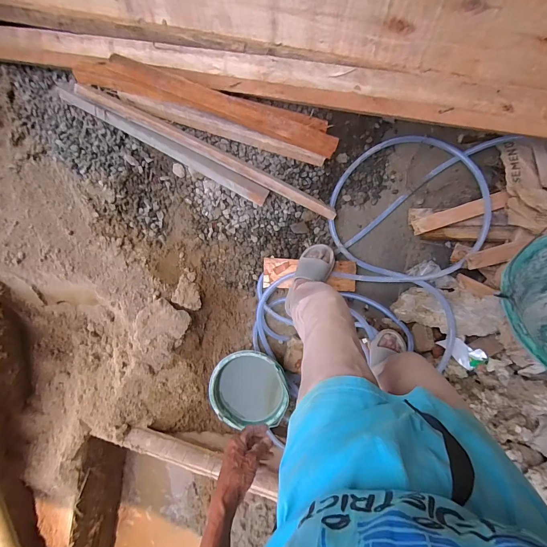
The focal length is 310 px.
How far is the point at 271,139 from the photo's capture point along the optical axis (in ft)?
3.223

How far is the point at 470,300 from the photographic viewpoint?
1006mm

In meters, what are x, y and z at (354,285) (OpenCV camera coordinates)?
(0.293, 0.043, 1.131)

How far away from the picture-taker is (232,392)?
3.715ft

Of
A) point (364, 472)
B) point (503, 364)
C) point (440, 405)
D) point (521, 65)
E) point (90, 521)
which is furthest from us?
point (90, 521)

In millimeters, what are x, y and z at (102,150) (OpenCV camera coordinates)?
(-573, -414, 1048)

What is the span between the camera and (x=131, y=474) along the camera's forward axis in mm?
1333

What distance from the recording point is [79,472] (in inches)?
41.76

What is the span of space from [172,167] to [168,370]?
71.9cm

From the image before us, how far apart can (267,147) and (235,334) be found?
2.300 feet

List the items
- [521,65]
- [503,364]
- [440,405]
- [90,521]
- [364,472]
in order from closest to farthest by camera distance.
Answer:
[364,472] → [440,405] → [521,65] → [503,364] → [90,521]

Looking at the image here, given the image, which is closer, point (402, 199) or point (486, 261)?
point (486, 261)

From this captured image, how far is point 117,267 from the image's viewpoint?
1.050m

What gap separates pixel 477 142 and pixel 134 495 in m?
1.917

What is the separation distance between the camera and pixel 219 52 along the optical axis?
0.953 metres

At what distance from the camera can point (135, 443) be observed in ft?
3.331

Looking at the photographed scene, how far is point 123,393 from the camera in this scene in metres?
1.052

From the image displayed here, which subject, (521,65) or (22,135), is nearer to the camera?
(521,65)

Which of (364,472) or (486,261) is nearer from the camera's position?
(364,472)

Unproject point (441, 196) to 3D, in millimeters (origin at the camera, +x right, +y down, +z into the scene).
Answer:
(589, -268, 1094)

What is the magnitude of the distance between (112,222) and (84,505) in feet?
3.325

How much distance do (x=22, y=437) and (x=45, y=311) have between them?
440 millimetres

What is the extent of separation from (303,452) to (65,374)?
111.5 centimetres
